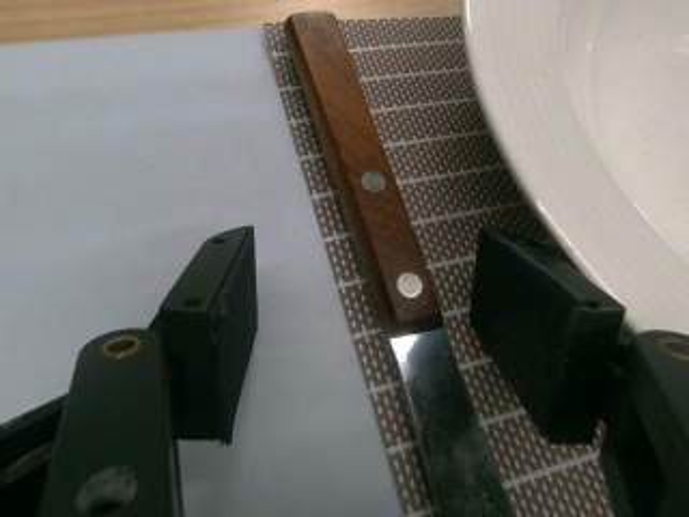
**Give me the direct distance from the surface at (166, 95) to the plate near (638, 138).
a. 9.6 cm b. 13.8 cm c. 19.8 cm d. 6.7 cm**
b

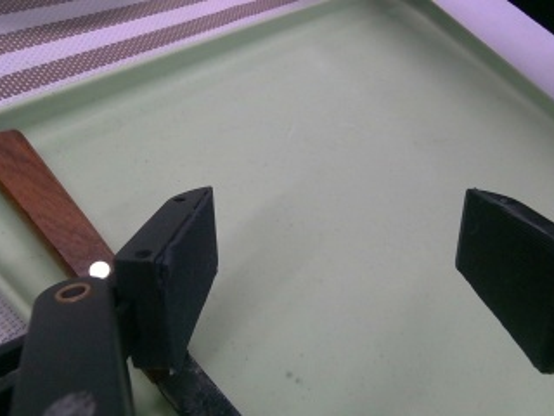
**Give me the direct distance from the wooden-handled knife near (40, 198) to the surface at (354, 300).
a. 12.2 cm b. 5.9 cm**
a

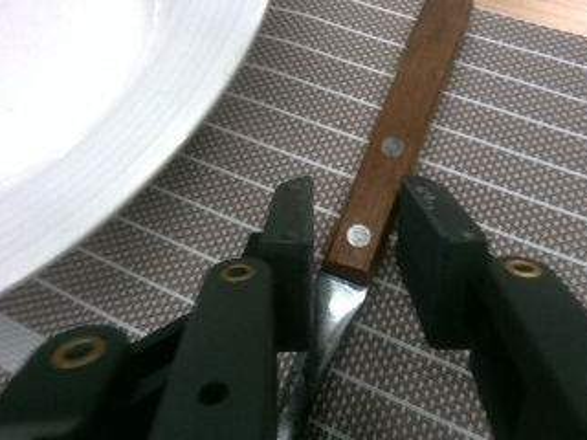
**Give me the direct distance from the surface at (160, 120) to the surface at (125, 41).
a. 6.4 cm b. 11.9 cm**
a

